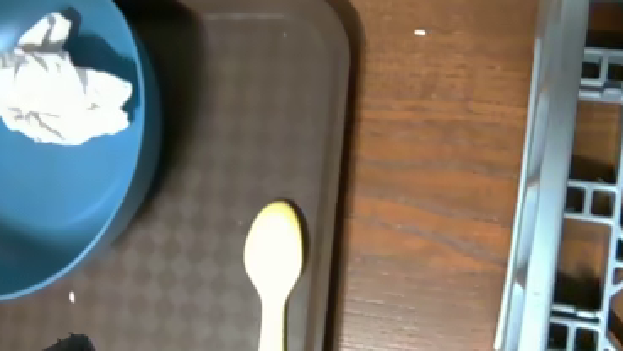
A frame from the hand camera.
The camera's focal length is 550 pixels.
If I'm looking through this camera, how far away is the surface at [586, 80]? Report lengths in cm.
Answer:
That's 26.1cm.
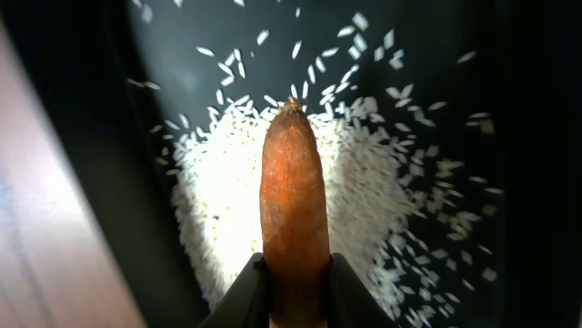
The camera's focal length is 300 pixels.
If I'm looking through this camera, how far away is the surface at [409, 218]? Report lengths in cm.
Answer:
That's 15.3cm.
